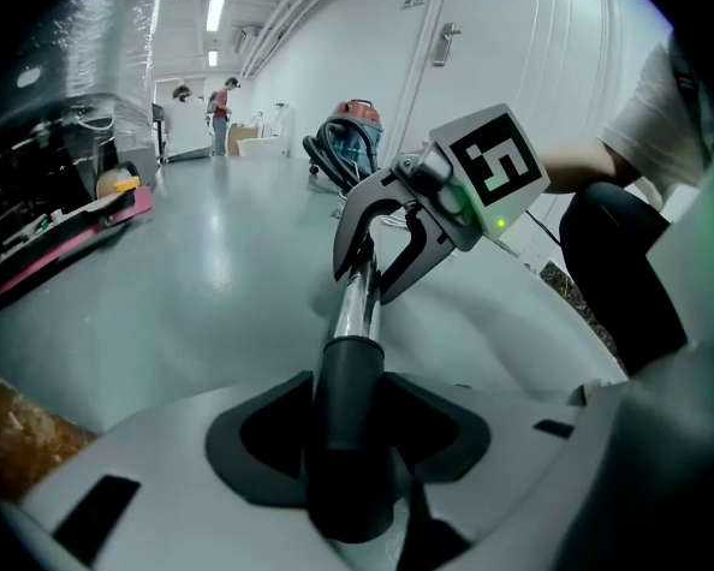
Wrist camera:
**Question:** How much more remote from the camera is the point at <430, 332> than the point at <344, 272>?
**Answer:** 6.2 cm

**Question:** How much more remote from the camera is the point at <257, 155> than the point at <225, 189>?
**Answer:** 157.5 cm

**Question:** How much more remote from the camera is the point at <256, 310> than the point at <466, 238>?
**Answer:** 5.2 cm

